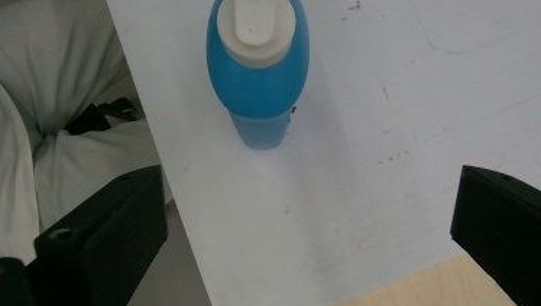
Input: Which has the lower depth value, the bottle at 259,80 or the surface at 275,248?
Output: bottle at 259,80
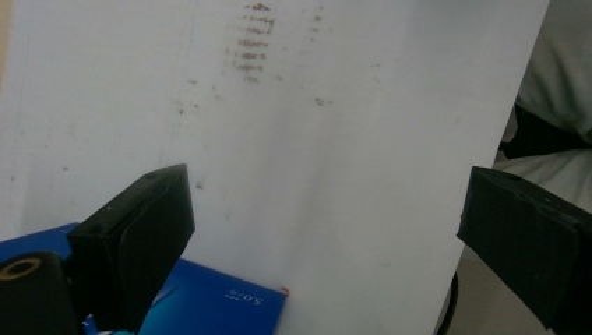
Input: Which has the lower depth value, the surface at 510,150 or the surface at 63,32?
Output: surface at 63,32
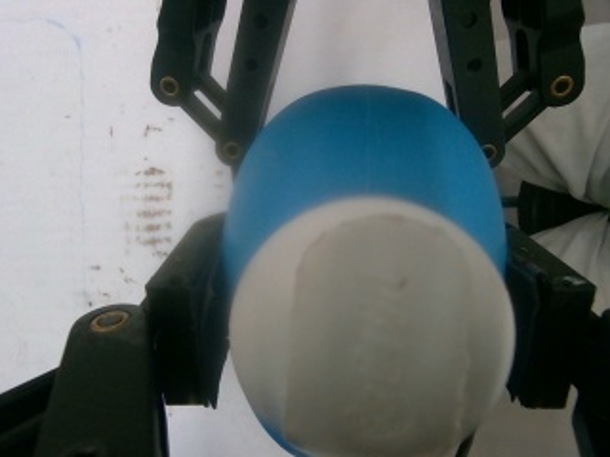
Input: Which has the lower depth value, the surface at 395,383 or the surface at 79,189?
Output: surface at 395,383
